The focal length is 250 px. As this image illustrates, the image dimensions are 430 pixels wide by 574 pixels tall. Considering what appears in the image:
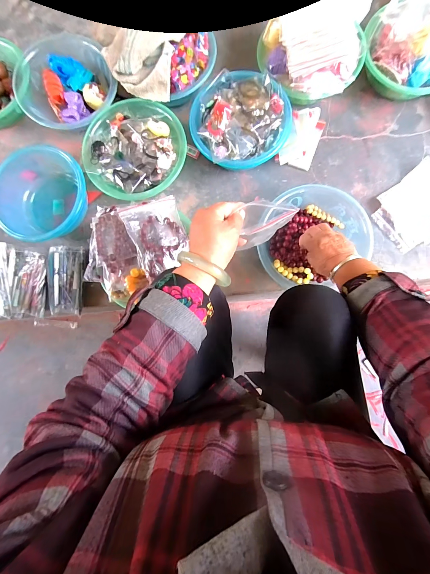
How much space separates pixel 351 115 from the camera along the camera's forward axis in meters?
0.65

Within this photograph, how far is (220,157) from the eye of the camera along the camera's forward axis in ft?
1.83

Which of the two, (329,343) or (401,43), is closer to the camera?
(329,343)

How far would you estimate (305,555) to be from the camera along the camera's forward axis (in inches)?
4.57

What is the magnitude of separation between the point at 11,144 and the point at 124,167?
359mm

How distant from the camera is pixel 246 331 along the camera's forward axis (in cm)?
78.5

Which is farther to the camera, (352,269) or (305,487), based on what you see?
(352,269)

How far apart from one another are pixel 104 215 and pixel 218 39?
56.4 cm

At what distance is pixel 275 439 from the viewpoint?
0.21 m

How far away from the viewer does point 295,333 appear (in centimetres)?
36.7

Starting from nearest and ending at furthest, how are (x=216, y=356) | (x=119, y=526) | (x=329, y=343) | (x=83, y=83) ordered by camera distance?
(x=119, y=526) < (x=329, y=343) < (x=216, y=356) < (x=83, y=83)

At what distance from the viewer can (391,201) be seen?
599mm

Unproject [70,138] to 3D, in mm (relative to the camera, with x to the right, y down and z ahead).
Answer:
(-392, -400, 698)

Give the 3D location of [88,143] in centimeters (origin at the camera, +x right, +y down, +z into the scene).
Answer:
(-29.5, -33.2, 59.7)

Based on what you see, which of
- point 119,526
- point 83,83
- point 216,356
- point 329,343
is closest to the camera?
point 119,526

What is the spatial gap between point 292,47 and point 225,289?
0.53 meters

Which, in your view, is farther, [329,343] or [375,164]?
[375,164]

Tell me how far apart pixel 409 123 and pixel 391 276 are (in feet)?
1.77

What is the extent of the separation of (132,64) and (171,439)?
2.384ft

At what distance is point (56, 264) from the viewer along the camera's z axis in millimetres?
598

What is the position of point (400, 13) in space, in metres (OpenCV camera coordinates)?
(0.427, -0.626, 0.592)

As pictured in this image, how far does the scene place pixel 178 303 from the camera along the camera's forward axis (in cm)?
28.4

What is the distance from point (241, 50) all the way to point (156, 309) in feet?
2.57
